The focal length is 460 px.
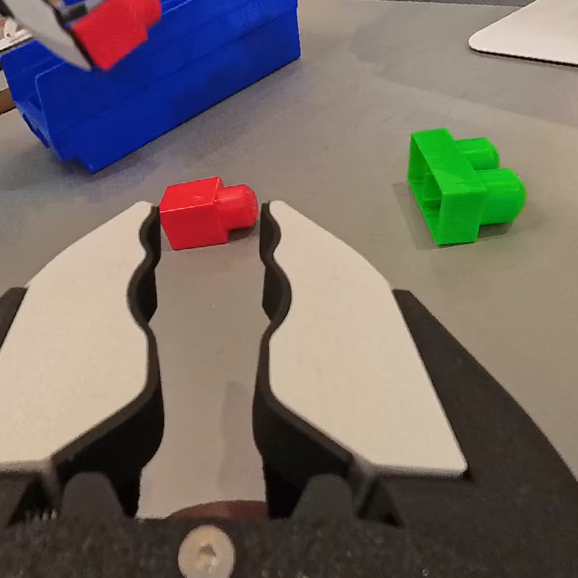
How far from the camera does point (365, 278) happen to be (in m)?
0.101

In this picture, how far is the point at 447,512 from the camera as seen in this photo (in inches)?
2.55

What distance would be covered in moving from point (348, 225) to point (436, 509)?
0.720 feet

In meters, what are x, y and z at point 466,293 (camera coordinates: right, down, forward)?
(0.077, 0.000, 0.223)

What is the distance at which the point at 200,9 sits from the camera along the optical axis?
14.94 inches

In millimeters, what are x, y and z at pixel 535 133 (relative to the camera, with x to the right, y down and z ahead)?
(145, -97, 295)

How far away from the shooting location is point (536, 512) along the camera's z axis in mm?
67

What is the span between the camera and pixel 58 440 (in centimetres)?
6.3

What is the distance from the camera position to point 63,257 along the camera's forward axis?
94 mm

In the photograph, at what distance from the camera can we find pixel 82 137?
1.224 feet

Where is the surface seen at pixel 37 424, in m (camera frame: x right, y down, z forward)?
(-0.037, 0.020, 0.064)

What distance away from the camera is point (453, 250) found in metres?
0.242

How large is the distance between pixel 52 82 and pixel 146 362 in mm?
356

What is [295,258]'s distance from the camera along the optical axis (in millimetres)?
104
